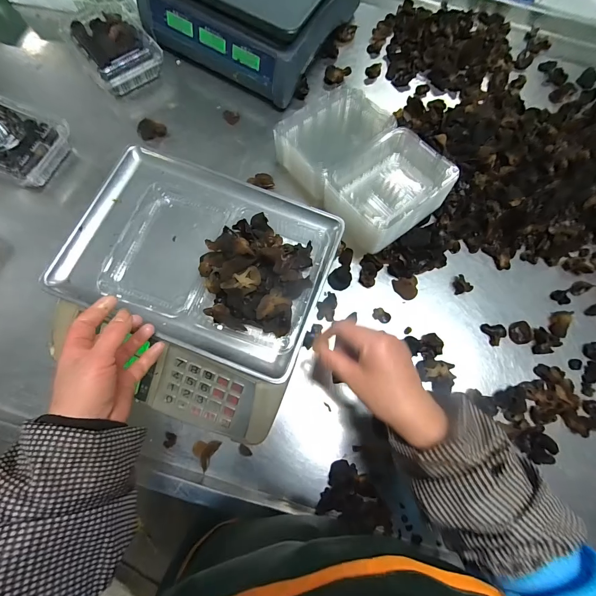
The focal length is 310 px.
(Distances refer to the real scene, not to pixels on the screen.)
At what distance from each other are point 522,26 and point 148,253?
89.2 centimetres

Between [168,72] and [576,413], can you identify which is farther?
[168,72]

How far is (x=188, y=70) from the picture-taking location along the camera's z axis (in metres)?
0.640

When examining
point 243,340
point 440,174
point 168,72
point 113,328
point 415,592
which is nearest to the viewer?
point 415,592

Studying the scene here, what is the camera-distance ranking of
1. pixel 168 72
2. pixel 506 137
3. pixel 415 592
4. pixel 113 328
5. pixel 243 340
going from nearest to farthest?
pixel 415 592
pixel 113 328
pixel 243 340
pixel 506 137
pixel 168 72

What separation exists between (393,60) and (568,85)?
1.172ft

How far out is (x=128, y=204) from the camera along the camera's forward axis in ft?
1.441

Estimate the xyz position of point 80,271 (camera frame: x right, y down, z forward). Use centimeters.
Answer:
(-28.6, -3.5, 41.1)

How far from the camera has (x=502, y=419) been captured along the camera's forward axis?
476 mm

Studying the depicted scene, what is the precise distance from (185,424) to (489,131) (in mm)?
711

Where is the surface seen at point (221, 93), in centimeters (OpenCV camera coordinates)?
(-15.7, -41.9, 64.0)

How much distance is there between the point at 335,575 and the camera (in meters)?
0.204

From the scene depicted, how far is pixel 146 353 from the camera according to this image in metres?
0.361

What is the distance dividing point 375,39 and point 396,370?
72.1 centimetres

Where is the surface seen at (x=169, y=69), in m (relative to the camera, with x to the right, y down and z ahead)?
(-0.268, -0.476, 0.652)

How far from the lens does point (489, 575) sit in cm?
27.6

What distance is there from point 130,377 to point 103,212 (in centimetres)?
24.2

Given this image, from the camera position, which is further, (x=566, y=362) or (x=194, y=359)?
(x=566, y=362)

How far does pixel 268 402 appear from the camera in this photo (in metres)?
0.426

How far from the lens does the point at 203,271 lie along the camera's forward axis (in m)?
0.369

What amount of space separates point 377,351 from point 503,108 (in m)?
0.586

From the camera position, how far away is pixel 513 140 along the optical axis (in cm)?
56.6

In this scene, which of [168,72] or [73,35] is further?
[168,72]
